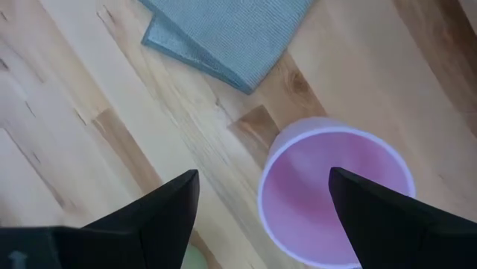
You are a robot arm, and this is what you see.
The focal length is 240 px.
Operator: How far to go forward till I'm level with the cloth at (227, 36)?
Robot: 5.0 in.
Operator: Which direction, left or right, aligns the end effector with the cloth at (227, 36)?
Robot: Left.
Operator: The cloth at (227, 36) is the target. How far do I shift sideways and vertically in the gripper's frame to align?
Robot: Left: 0.9 in; up: 2.6 in.
